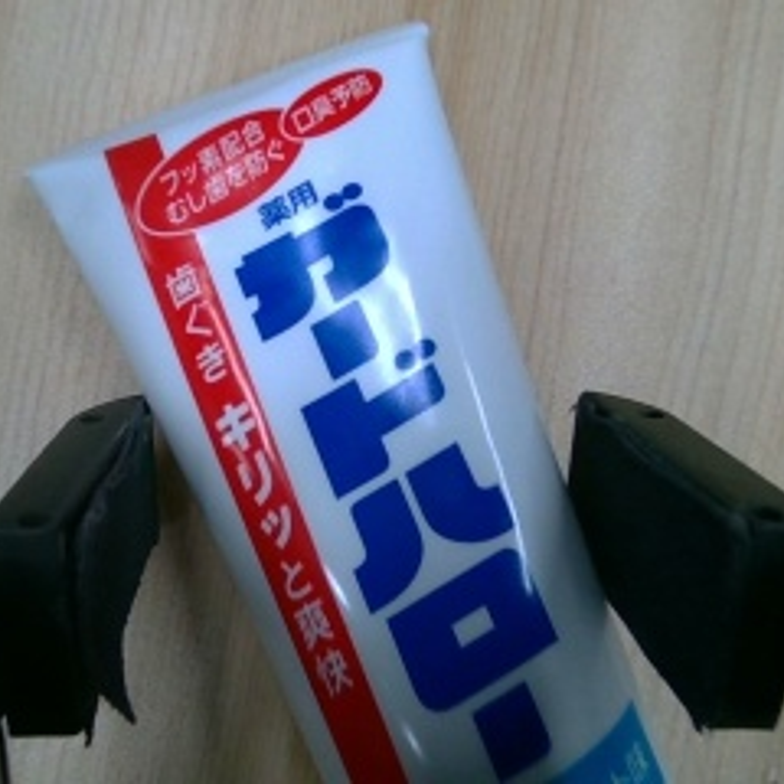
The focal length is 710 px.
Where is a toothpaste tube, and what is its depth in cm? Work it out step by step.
Position in the image: (266, 220)
Edge pixels: (206, 506), (532, 402)
Size in the image = √((532 − 206)² + (506 − 402)²) = 342 px
True size ≈ 4.3 cm
Distance = focal length × true size ÷ size in the image = 710 × 4.3 ÷ 342 = 8.9 cm
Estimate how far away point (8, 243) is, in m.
0.111
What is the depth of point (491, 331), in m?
0.089
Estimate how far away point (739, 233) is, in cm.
11.7
